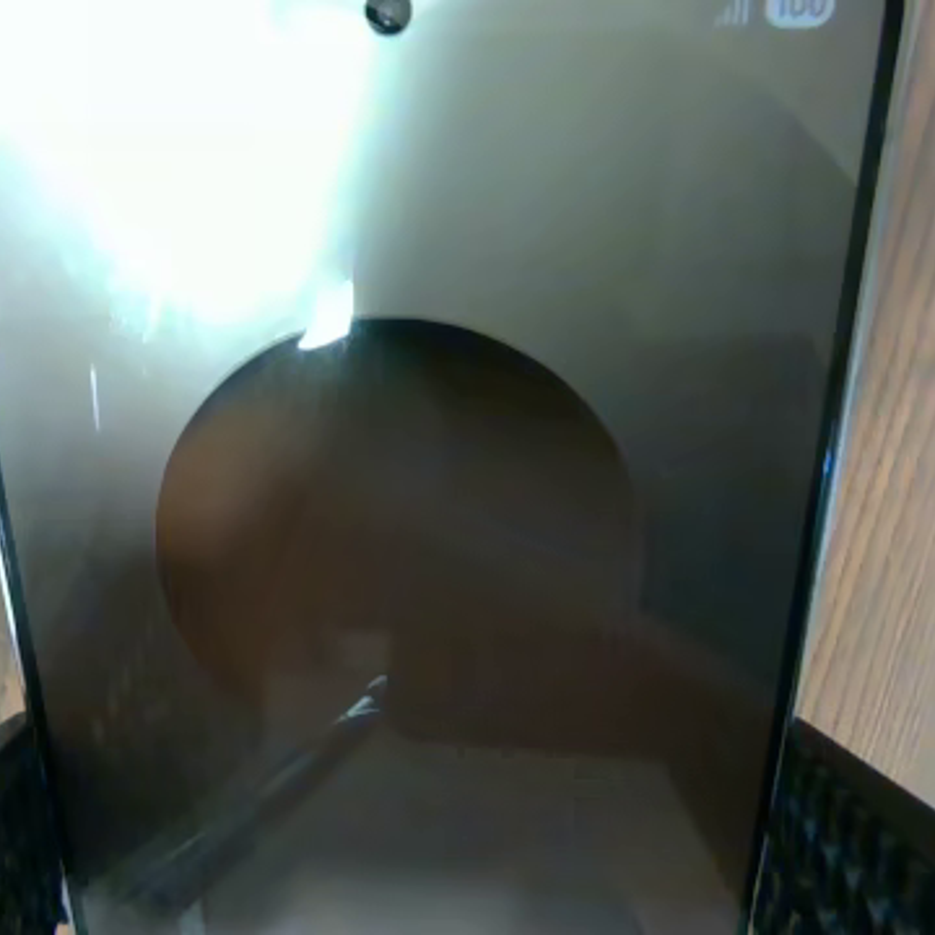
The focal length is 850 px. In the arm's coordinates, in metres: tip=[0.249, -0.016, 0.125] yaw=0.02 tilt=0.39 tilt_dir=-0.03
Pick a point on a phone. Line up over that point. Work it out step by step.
Phone: pixel (279, 224)
Spot straight below the gripper: (419, 768)
Gap right in the image ≈ -0.009 m
Gap up in the image ≈ 0.059 m
Image right, in the arm's axes = (cos(yaw), sin(yaw)) = (cos(0.02), sin(0.02)) = (1.000, 0.020)
Image up, in the arm's axes = (-sin(yaw), cos(yaw)) = (-0.020, 1.000)
Move = gap right · image right + gap up · image up = -0.009 · (1.000, 0.020) + 0.059 · (-0.020, 1.000) = (-0.010, 0.059) m
New position = tip + move = (0.249, -0.016) + (-0.010, 0.059) = (0.239, 0.043) m
Distance to move = √((-0.010)² + 0.059²) = 0.060 m
Lined up before the move (within 0.02 m)? 0.060 ≥ 0.02, so no
